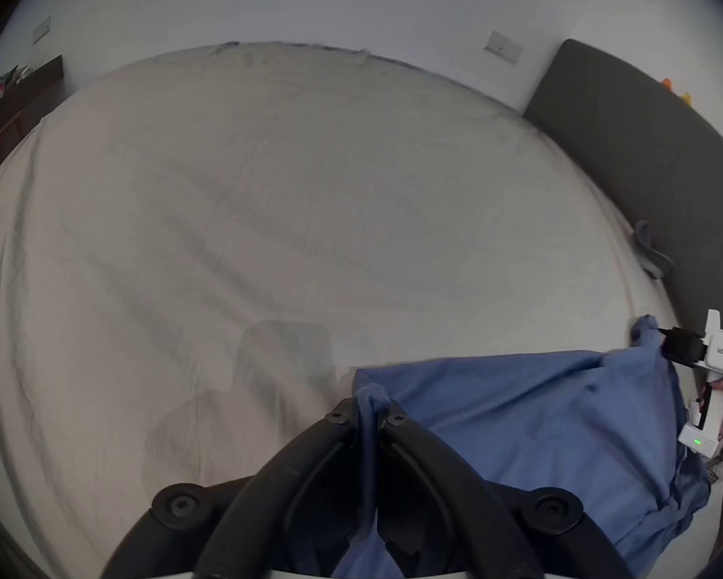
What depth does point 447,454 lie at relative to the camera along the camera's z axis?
0.209 ft

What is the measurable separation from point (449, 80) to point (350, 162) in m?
0.955

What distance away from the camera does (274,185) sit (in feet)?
0.646

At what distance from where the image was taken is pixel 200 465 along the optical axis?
91mm

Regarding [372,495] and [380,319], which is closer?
[372,495]

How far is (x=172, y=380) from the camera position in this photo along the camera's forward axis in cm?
10.8

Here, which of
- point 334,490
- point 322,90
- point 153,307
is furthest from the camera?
point 322,90

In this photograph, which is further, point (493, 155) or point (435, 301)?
point (493, 155)

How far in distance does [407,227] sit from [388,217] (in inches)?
0.69

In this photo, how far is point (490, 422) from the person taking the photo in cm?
13.6

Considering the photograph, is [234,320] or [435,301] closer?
[234,320]

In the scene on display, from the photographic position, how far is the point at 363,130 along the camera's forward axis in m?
0.285

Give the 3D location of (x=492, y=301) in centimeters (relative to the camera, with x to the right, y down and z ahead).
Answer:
(10.3, 1.0, 18.4)

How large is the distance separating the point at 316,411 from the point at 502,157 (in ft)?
1.535

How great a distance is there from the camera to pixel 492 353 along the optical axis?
16.0 centimetres

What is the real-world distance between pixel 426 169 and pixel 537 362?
226mm

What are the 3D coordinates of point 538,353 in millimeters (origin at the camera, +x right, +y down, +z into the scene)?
(141, 51, 169)

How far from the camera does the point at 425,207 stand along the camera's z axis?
0.224 meters

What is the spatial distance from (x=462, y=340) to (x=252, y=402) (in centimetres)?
13.3

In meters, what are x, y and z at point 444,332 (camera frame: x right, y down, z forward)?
(0.054, 0.028, 0.161)

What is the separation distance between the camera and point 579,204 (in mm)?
381

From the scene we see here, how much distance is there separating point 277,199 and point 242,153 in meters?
0.083

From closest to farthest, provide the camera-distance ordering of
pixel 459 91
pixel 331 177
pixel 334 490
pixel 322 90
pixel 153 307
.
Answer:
pixel 334 490, pixel 153 307, pixel 331 177, pixel 322 90, pixel 459 91
